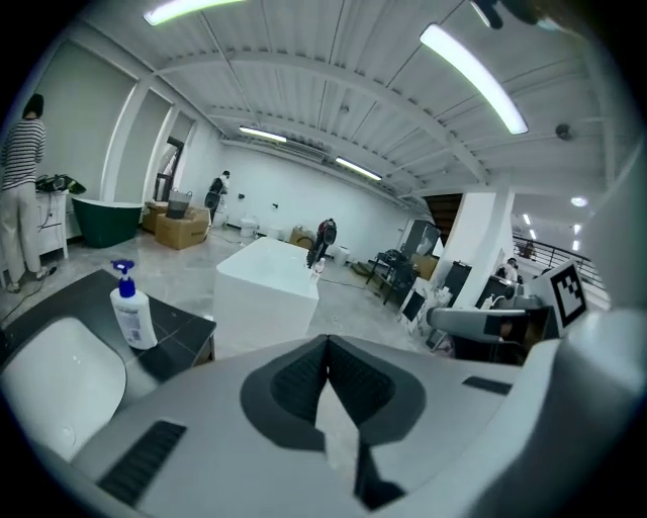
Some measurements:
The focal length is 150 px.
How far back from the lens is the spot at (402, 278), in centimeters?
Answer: Estimated at 298.8 cm.
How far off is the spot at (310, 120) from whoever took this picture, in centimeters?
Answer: Estimated at 235.8 cm.
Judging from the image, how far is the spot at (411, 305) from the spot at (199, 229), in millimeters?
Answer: I'd say 3841 mm.
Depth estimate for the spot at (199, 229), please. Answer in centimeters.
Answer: It's 220.8 cm away.
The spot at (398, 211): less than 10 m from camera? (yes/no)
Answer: Yes.
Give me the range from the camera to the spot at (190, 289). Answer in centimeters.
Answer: Roughly 138.9 cm from the viewpoint.
